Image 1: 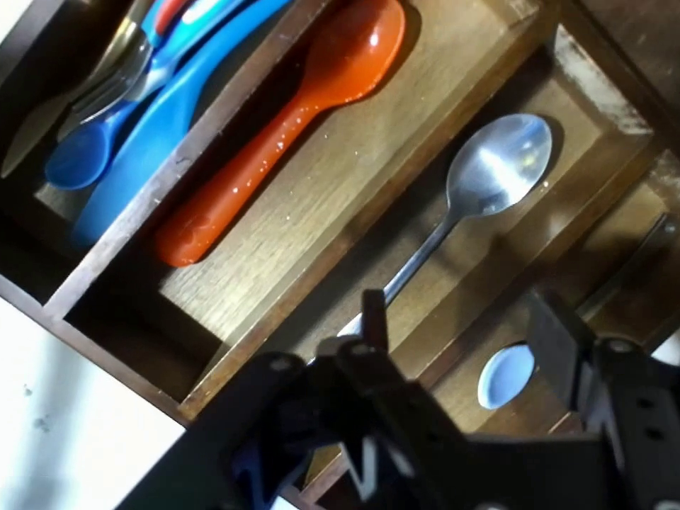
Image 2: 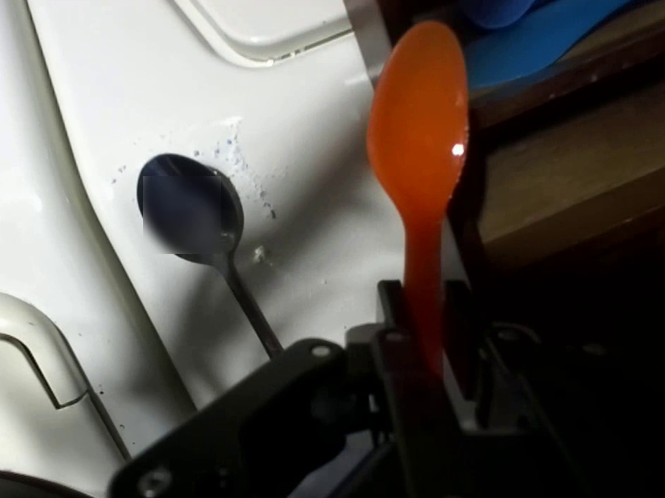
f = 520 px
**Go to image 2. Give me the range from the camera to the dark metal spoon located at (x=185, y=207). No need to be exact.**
22 cm

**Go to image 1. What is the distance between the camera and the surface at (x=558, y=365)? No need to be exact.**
14 cm

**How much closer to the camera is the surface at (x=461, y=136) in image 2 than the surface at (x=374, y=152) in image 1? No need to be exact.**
10 cm

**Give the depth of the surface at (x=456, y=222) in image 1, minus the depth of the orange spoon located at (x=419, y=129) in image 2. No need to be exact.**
11 cm

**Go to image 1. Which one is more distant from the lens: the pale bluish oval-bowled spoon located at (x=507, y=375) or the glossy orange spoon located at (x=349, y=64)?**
The pale bluish oval-bowled spoon

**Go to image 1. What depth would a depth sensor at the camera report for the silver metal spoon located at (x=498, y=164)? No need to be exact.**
25 cm

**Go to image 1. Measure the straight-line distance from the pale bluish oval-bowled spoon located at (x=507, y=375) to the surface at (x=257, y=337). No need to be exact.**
14 cm

